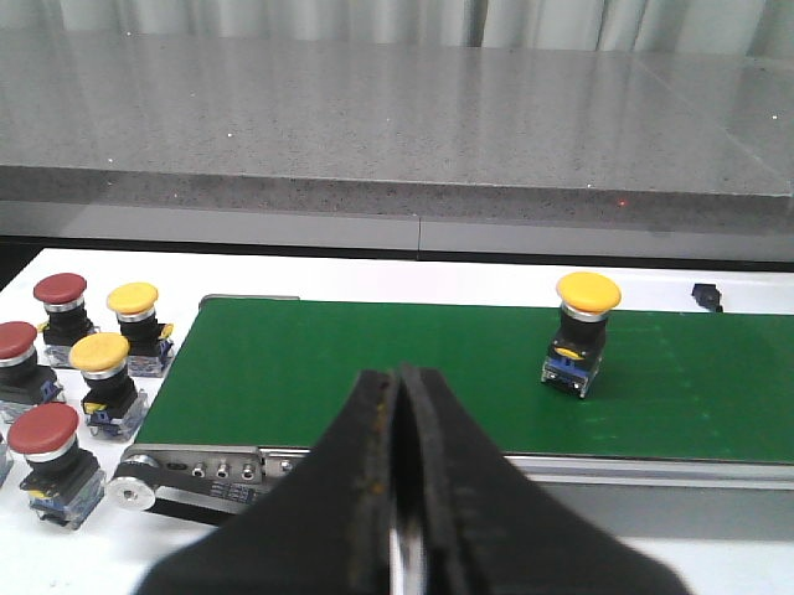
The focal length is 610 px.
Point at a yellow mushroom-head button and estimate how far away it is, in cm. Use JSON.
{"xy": [133, 298], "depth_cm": 47.7}
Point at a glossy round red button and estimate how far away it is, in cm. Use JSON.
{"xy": [17, 335], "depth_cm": 43.2}
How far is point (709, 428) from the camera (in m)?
0.379
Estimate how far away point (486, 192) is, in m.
0.620
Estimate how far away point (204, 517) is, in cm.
35.9
